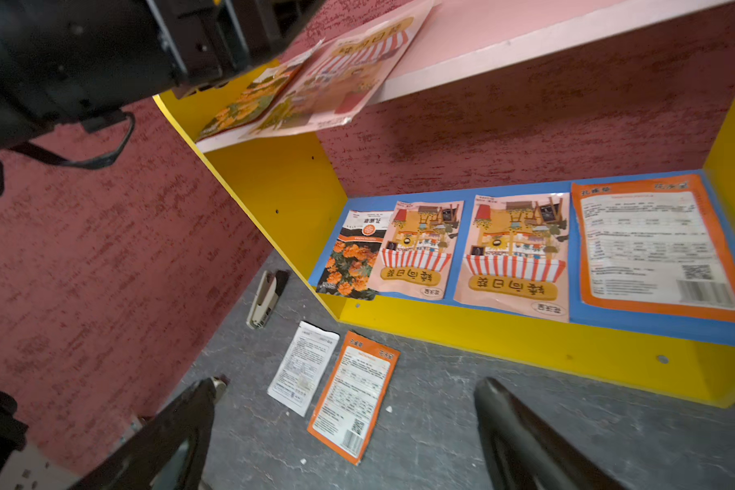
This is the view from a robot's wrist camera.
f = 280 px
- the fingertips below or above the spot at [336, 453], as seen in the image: above
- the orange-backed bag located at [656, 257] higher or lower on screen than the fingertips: higher
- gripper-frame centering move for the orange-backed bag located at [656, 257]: right by 32.1 centimeters; down by 5.3 centimeters
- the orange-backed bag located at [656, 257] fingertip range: 37.3 centimeters
